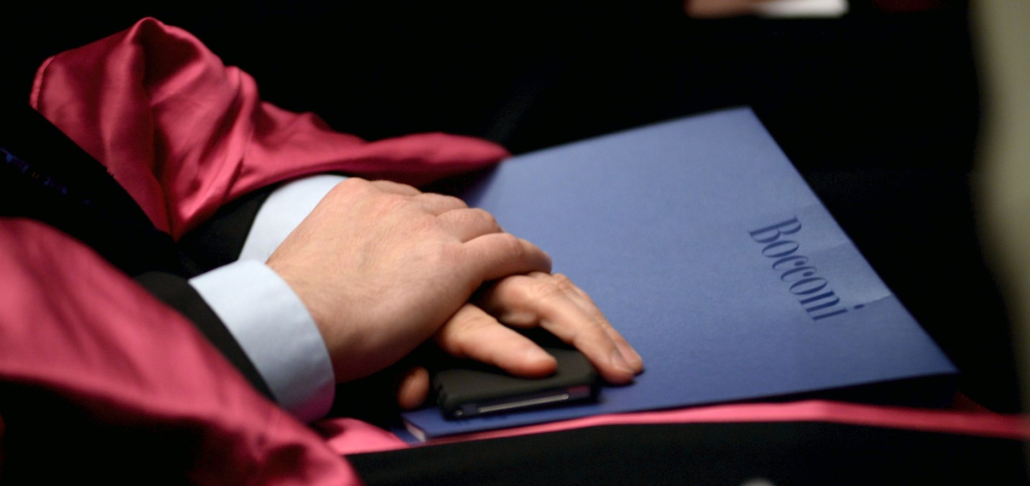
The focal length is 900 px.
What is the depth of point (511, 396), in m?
0.391
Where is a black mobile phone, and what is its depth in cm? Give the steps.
Pixel: (511, 389)
Edges: (435, 392), (597, 377)
Size in pixels = √((597 - 435)² + (392 - 377)²) = 163 px
Real size ≈ 7.2 cm
Distance = focal length · real size / size in pixels = 900 · 7.2 / 163 = 39.8 cm
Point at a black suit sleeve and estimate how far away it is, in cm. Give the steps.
Pixel: (202, 320)
Edges: (153, 272), (274, 400)
Size in pixels = √((274 - 153)² + (400 - 272)²) = 176 px
Real size ≈ 7.6 cm
Distance = focal length · real size / size in pixels = 900 · 7.6 / 176 = 38.9 cm
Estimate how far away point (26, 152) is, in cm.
46.8
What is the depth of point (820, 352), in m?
0.402
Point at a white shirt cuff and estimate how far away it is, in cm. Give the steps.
Pixel: (272, 335)
Edges: (223, 267), (328, 411)
Size in pixels = √((328 - 223)² + (411 - 267)²) = 178 px
Real size ≈ 7.9 cm
Distance = focal length · real size / size in pixels = 900 · 7.9 / 178 = 39.9 cm
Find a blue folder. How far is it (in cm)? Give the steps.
Pixel: (701, 269)
Edges: (466, 190), (956, 372)
Size in pixels = √((956 - 466)² + (372 - 190)²) = 523 px
Real size ≈ 27.9 cm
Distance = focal length · real size / size in pixels = 900 · 27.9 / 523 = 48.0 cm
